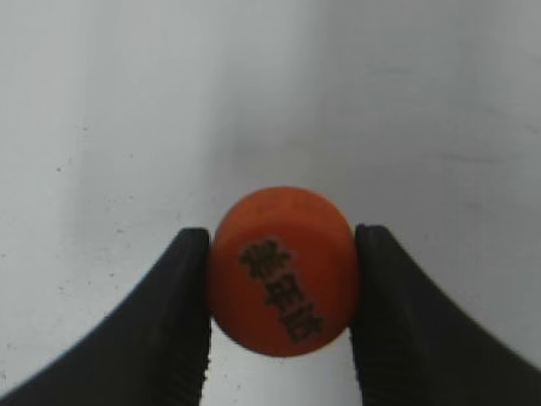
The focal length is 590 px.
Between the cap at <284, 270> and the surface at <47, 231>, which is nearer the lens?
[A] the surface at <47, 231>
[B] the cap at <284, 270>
[B]
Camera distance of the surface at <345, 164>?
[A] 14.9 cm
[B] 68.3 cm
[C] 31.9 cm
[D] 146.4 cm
[A]
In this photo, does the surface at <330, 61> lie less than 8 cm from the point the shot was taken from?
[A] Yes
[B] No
[B]
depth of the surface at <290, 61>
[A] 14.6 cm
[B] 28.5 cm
[A]
